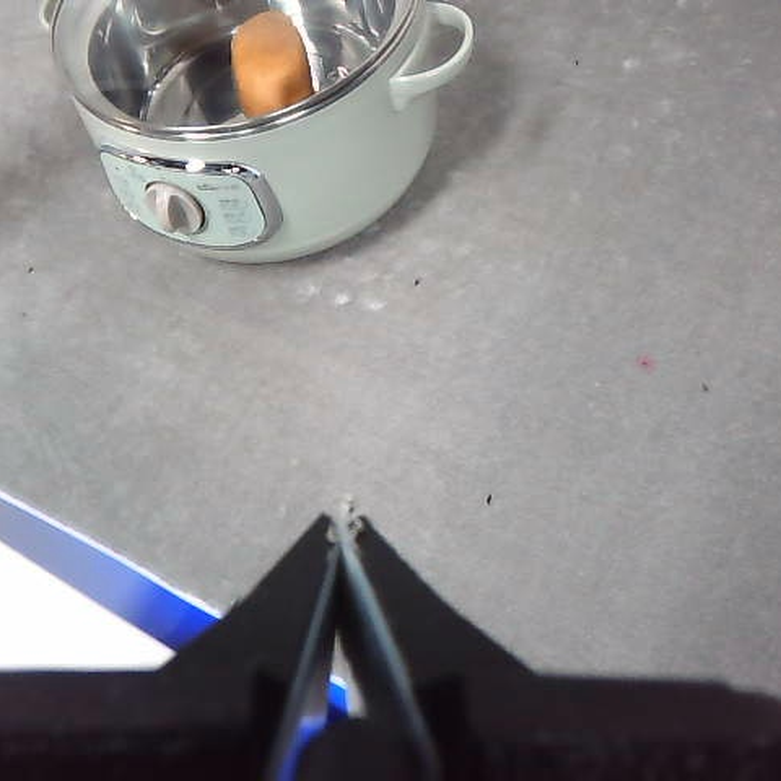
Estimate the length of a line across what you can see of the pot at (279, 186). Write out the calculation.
Physical size ≈ 22.5 cm
Opposite edges: (88, 131), (433, 131)
Apparent size = 433 - 88 = 345 px
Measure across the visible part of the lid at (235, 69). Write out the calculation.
Physical size ≈ 19.4 cm
Opposite edges: (62, 69), (373, 69)
Apparent size = 373 - 62 = 311 px
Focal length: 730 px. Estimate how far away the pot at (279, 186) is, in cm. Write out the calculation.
Distance from the camera = focal length * physical size / apparent size = 730 * 22.5 / 345 = 47.6 cm
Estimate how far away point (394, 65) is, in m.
0.434
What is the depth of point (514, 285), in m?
0.499
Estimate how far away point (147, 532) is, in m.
0.456
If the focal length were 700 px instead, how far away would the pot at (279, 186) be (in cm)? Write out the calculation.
Distance from the camera = focal length * physical size / apparent size = 700 * 22.5 / 345 = 45.7 cm
